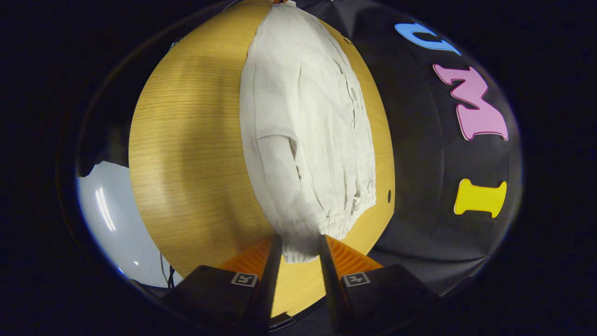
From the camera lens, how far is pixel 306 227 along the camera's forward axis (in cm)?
12.8

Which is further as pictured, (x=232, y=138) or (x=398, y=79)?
(x=398, y=79)

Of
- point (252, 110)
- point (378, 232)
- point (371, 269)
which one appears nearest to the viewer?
point (371, 269)

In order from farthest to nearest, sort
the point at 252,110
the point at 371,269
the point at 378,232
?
the point at 378,232 → the point at 252,110 → the point at 371,269

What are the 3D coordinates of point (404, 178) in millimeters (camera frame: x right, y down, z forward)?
(477, 38, 559)

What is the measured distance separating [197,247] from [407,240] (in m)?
0.82

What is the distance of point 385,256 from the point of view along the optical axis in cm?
57.0

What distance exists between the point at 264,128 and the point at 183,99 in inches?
3.10

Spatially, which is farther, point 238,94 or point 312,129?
point 312,129

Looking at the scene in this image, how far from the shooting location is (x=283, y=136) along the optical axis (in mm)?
121

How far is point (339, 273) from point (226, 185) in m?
0.11

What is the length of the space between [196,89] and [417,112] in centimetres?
71.3

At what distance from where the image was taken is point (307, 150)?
0.508 ft

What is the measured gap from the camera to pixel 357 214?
0.23m

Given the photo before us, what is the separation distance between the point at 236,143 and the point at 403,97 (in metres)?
0.71

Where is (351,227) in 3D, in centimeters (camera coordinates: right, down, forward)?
(9.4, 11.5, 24.1)

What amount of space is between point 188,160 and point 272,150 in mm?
68

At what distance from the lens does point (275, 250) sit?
99mm

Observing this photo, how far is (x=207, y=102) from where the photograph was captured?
0.10m

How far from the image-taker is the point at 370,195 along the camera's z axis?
277 millimetres

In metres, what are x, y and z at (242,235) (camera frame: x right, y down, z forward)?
(-0.050, 0.064, 0.114)

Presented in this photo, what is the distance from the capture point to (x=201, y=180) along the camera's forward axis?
9.6cm
